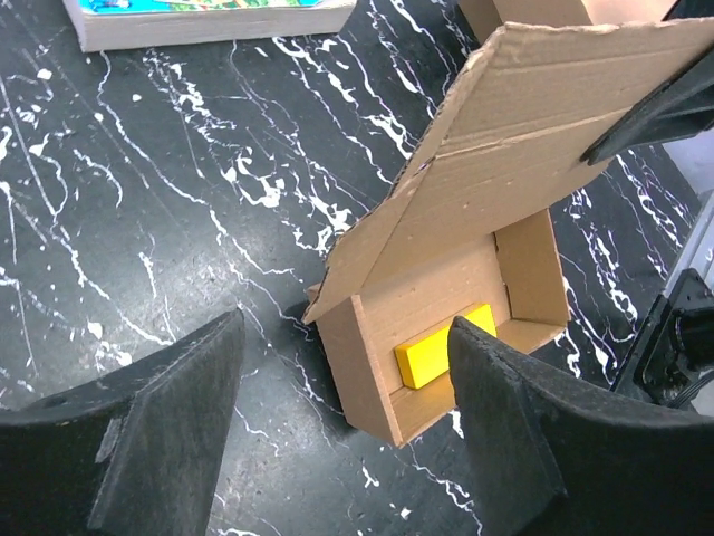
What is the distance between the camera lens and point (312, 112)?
0.333 m

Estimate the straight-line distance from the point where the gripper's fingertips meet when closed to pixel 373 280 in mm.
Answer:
83

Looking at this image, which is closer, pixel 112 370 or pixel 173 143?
pixel 112 370

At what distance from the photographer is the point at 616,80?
0.612 ft

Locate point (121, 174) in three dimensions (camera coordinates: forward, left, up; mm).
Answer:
(257, 135, 57)

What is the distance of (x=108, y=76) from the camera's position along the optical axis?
26.9 centimetres

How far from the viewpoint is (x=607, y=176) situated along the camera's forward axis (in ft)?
1.642

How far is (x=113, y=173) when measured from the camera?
0.838 ft

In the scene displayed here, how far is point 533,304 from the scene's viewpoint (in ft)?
1.143

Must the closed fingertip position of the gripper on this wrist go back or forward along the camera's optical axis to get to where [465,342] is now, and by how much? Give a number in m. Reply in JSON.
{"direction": "back", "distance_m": 0.023}

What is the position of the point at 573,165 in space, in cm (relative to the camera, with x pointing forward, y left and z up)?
(26.0, -13.5, 6.3)

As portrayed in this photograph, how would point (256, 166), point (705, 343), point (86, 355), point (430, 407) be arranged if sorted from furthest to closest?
1. point (705, 343)
2. point (256, 166)
3. point (430, 407)
4. point (86, 355)

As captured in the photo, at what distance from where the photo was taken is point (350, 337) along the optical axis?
0.238m

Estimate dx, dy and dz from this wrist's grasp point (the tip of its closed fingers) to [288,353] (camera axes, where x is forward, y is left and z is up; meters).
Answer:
(0.126, 0.036, -0.033)

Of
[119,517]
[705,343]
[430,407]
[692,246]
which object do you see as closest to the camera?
[119,517]

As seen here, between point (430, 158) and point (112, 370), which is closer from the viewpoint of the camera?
point (430, 158)

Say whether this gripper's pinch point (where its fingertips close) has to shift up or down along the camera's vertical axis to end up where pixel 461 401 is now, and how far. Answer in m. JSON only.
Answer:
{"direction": "down", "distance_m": 0.020}

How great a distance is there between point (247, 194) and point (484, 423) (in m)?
0.226

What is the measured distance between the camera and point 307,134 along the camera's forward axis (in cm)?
32.5

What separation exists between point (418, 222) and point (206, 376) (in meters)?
0.115

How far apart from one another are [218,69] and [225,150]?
0.207 feet

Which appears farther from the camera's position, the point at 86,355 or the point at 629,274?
the point at 629,274

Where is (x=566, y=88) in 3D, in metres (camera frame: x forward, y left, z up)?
(0.163, -0.082, 0.069)

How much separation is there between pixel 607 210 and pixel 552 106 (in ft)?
1.231

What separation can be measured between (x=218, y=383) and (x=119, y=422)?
0.052m

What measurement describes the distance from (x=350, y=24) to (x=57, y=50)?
22.8cm

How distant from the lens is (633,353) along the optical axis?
43.5cm
